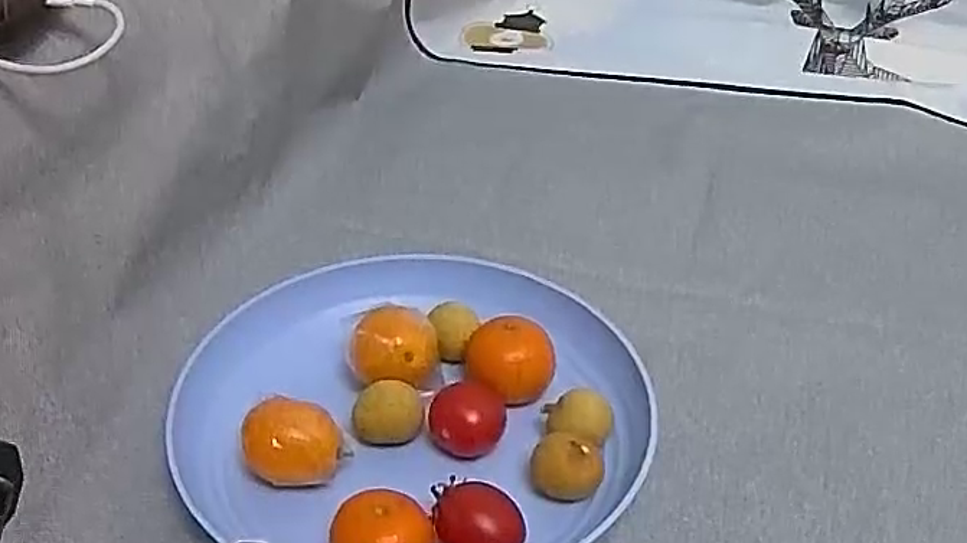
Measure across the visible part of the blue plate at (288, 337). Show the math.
True size: about 19.7 cm
Edges: (166, 433), (654, 433)
Apparent size = 654 - 166 = 488 px
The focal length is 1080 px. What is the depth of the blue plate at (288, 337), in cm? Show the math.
Depth = focal length * true size / apparent size = 1080 * 19.7 / 488 = 43.6 cm
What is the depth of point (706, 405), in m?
0.476
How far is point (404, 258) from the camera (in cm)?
49.5
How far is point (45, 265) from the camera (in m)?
0.407
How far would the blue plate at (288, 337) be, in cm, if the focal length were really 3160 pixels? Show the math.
Depth = focal length * true size / apparent size = 3160 * 19.7 / 488 = 127.6 cm
